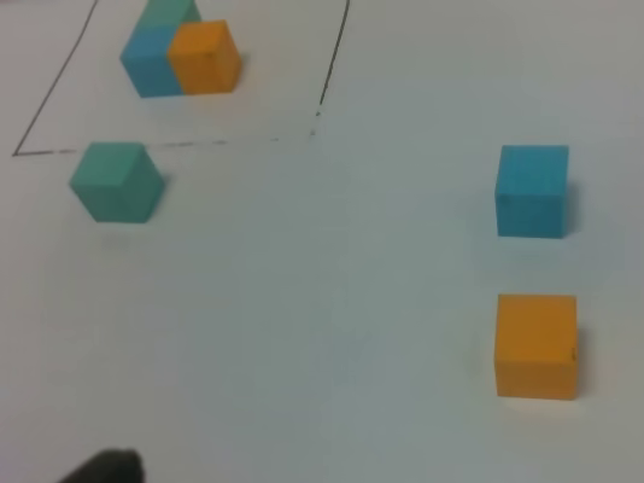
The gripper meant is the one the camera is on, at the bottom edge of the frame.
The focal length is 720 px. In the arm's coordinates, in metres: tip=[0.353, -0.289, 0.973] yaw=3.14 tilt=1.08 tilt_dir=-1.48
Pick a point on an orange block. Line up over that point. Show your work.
Orange block: at (537, 345)
Spot straight below the gripper: below the image
Error right in the image ≈ 0.037 m
Error up in the image ≈ 0.150 m
Image right, in the arm's axes = (cos(yaw), sin(yaw)) = (cos(3.14), sin(3.14)) = (-1.000, 0.002)
Image up, in the arm's axes = (-sin(yaw), cos(yaw)) = (-0.002, -1.000)
Move = error right × image right + error up × image up = 0.037 × (-1.000, 0.002) + 0.150 × (-0.002, -1.000) = (-0.037, -0.150) m
Target = tip + move = (0.353, -0.289) + (-0.037, -0.150) = (0.316, -0.439) m
Distance to move = √((-0.037)² + (-0.150)²) = 0.154 m
Lined up before the move (within 0.02 m)? 0.154 ≥ 0.02, so no
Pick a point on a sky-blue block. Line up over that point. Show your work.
Sky-blue block: at (532, 190)
Spot straight below the gripper: below the image
Error right in the image ≈ 0.048 m
Error up in the image ≈ 0.249 m
Image right, in the arm's axes = (cos(yaw), sin(yaw)) = (cos(3.14), sin(3.14)) = (-1.000, 0.002)
Image up, in the arm's axes = (-sin(yaw), cos(yaw)) = (-0.002, -1.000)
Move = error right × image right + error up × image up = 0.048 × (-1.000, 0.002) + 0.249 × (-0.002, -1.000) = (-0.048, -0.249) m
Target = tip + move = (0.353, -0.289) + (-0.048, -0.249) = (0.305, -0.538) m
Distance to move = √((-0.048)² + (-0.249)²) = 0.254 m
Lined up before the move (within 0.02 m)? 0.254 ≥ 0.02, so no
